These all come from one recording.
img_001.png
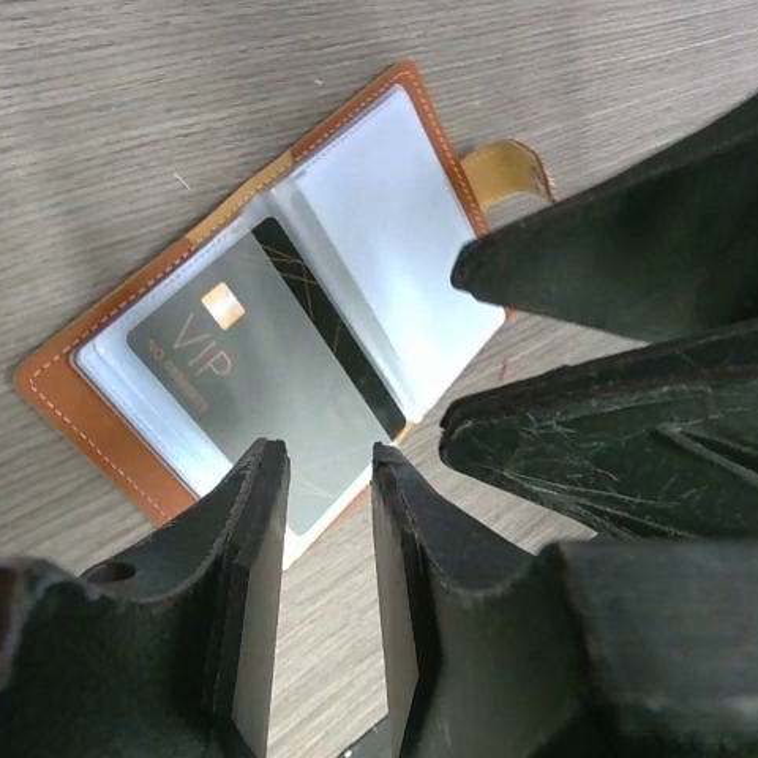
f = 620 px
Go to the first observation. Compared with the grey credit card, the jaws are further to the right in the image.
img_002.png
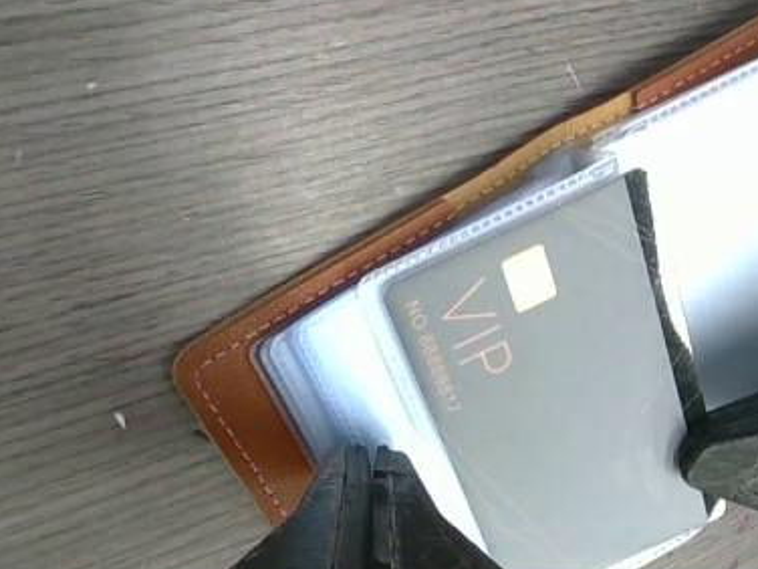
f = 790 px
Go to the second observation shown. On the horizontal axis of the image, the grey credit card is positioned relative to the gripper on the right.
